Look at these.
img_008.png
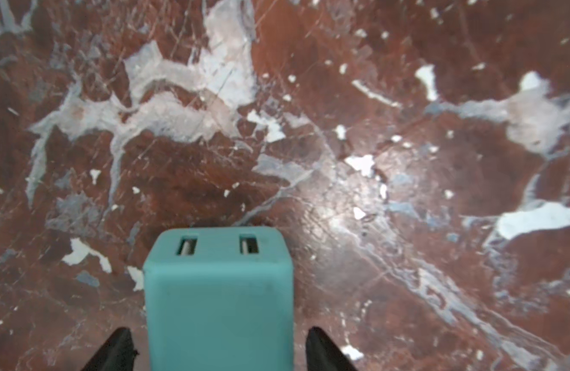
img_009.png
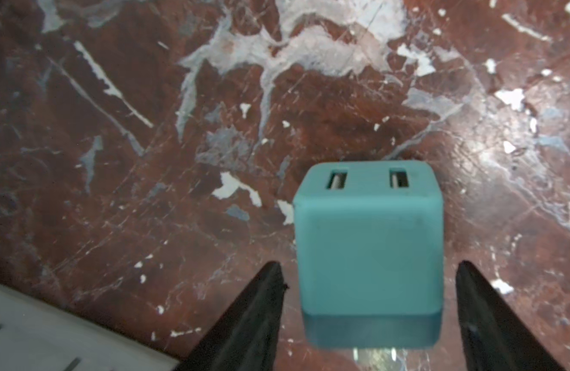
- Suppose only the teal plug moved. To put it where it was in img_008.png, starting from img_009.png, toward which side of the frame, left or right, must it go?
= left
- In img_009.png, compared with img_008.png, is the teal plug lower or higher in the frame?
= higher
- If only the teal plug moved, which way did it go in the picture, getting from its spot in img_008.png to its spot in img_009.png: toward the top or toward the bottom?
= toward the top
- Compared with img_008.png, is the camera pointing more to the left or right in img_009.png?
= left
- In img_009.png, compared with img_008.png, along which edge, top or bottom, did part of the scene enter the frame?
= bottom
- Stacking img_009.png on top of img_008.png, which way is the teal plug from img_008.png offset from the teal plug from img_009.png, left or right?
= left
